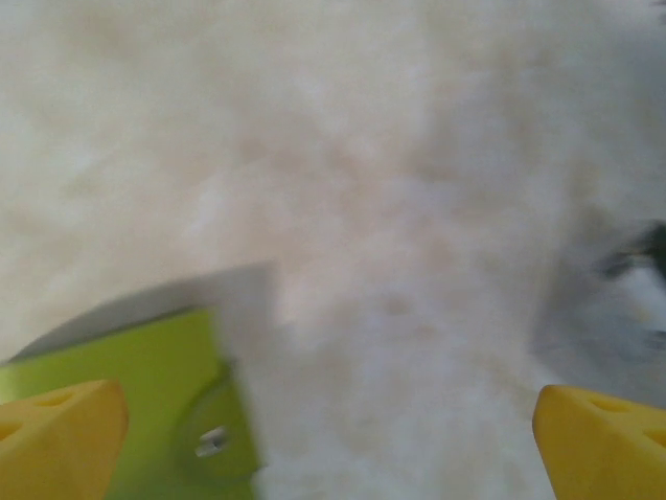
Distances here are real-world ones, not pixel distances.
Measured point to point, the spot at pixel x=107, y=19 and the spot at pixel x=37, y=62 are 38 millimetres apart.
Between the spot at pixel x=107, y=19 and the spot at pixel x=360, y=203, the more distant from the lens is the spot at pixel x=360, y=203.
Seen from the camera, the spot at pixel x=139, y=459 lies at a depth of 147 millimetres.
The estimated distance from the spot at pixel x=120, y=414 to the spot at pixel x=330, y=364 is 136 millimetres.
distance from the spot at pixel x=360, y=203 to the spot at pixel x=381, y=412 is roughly 120 millimetres
